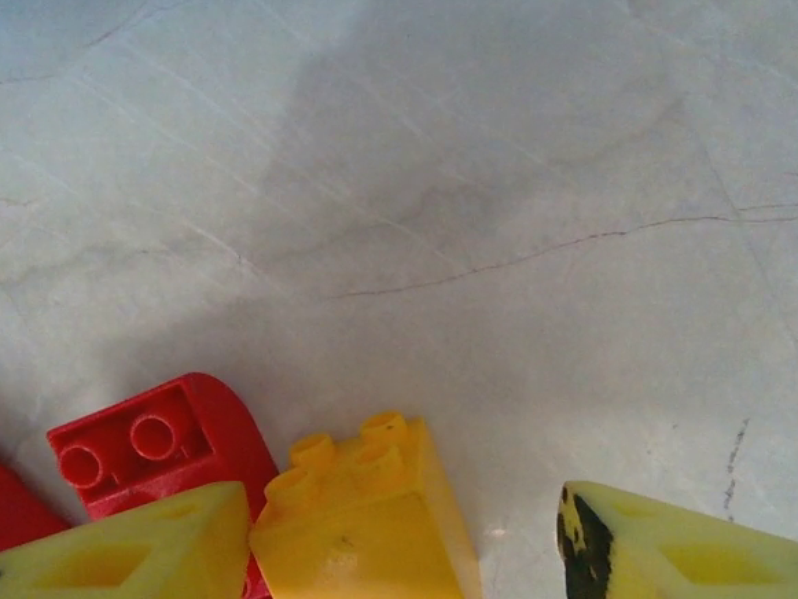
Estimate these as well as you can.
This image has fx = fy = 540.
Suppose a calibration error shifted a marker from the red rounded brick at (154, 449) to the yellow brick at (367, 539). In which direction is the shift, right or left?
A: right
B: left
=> A
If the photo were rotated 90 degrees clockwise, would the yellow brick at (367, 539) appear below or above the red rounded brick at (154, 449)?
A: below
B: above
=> A
